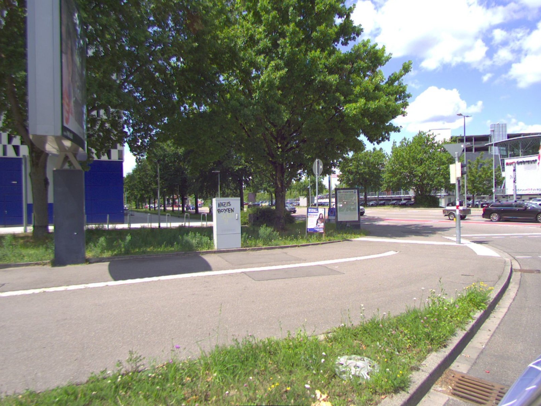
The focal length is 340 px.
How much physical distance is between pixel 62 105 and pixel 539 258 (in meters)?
11.9

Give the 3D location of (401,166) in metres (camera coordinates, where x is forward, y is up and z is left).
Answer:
(53.86, 5.63, -20.99)

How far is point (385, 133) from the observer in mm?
17755

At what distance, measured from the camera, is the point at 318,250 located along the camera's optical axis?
989 cm

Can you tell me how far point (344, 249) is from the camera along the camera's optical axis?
10.3 metres

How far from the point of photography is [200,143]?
15.2 meters

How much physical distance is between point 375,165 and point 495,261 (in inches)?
2393

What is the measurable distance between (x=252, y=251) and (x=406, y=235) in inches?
355

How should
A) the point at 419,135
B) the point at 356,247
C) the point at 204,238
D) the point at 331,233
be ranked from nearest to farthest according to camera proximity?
the point at 356,247
the point at 204,238
the point at 331,233
the point at 419,135

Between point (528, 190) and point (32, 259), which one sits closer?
point (32, 259)

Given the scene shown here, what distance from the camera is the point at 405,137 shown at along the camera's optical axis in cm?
5826

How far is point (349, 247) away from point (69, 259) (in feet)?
25.3

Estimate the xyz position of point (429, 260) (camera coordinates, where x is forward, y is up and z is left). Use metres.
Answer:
(8.35, -1.36, -3.95)

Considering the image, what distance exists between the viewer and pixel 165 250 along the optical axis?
9.42m

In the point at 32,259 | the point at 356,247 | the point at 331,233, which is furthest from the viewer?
the point at 331,233

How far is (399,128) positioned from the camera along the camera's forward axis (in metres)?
16.7

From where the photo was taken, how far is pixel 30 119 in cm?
554

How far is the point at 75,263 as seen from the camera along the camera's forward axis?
25.7 feet

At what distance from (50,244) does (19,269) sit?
828 mm

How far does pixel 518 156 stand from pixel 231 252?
6844cm

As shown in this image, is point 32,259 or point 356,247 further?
point 356,247

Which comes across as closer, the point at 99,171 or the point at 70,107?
the point at 70,107

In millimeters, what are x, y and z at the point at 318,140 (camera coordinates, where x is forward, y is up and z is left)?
(18047, 3244, -2583)
